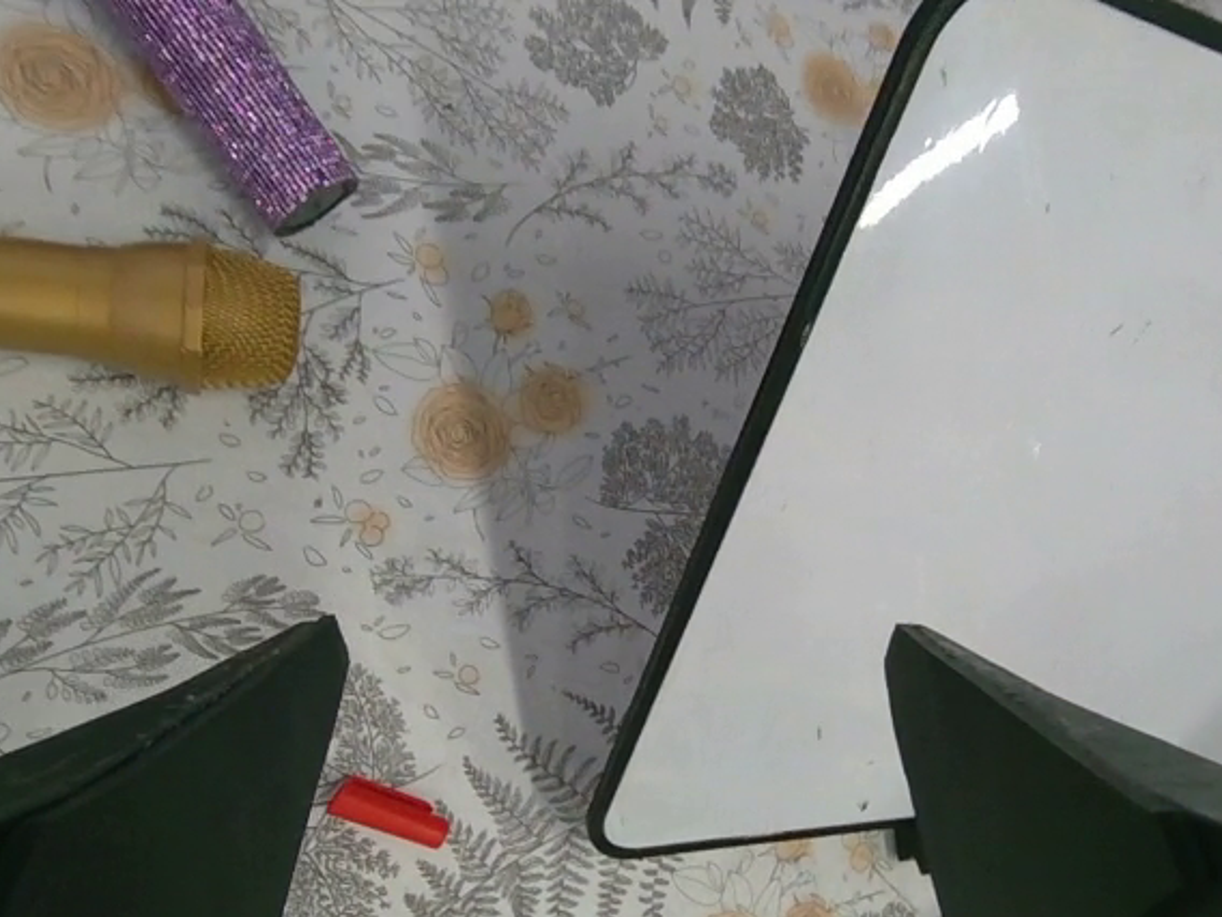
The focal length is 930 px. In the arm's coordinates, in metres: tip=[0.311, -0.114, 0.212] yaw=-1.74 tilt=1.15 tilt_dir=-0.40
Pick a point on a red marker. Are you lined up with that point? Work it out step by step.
Red marker: pixel (368, 806)
Spot straight below the gripper: (354, 692)
Gap right in the image ≈ 0.006 m
Gap up in the image ≈ -0.039 m
Image right, in the arm's axes = (cos(yaw), sin(yaw)) = (cos(-1.74), sin(-1.74)) = (-0.168, -0.986)
Image up, in the arm's axes = (-sin(yaw), cos(yaw)) = (0.986, -0.168)
Move = gap right * image right + gap up * image up = 0.006 * (-0.168, -0.986) + (-0.039) * (0.986, -0.168) = (-0.039, 0.001) m
Target = tip + move = (0.311, -0.114) + (-0.039, 0.001) = (0.272, -0.113) m
Length of the move = sqrt((-0.039)^2 + 0.001^2) = 0.039 m
Lined up (within 0.02 m)? 0.039 >= 0.02, so no
